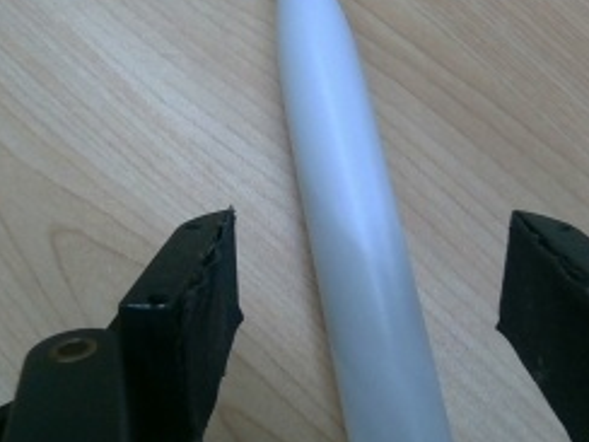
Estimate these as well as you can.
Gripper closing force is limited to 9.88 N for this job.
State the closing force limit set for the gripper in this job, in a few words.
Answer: 9.88 N
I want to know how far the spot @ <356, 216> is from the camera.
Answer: 13.6cm
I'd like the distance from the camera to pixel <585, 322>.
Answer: 7.2cm
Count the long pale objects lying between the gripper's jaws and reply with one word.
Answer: One
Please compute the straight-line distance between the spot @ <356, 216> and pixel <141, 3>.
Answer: 9.9cm
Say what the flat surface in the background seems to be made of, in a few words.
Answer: Wood or wood-look laminate
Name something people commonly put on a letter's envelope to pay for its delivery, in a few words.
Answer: A postage stamp
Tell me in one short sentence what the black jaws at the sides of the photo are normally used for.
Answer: They are used to grasp and hold objects.
